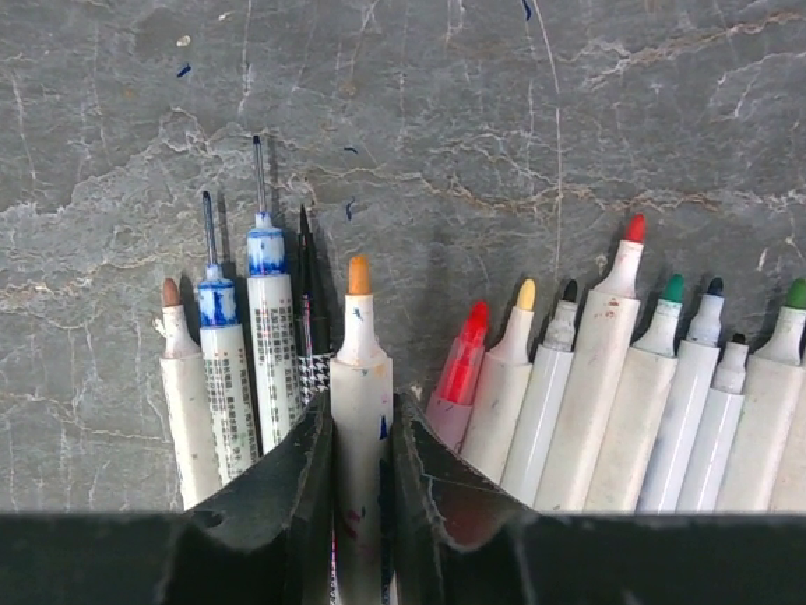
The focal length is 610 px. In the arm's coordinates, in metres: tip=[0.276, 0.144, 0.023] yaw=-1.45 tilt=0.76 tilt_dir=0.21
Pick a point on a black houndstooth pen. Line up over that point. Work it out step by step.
Black houndstooth pen: at (314, 303)
Where the gripper would land: (364, 405)
Gap right in the image ≈ -0.014 m
Gap up in the image ≈ 0.024 m
Image right, in the arm's axes = (cos(yaw), sin(yaw)) = (cos(-1.45), sin(-1.45)) = (0.121, -0.993)
Image up, in the arm's axes = (-sin(yaw), cos(yaw)) = (0.993, 0.121)
Move = gap right × image right + gap up × image up = -0.014 × (0.121, -0.993) + 0.024 × (0.993, 0.121) = (0.022, 0.017) m
Goal = tip + move = (0.276, 0.144) + (0.022, 0.017) = (0.298, 0.161) m
Distance to move = √(0.022² + 0.017²) = 0.028 m
Lined up to begin with (within 0.02 m)? 0.028 ≥ 0.02, so no
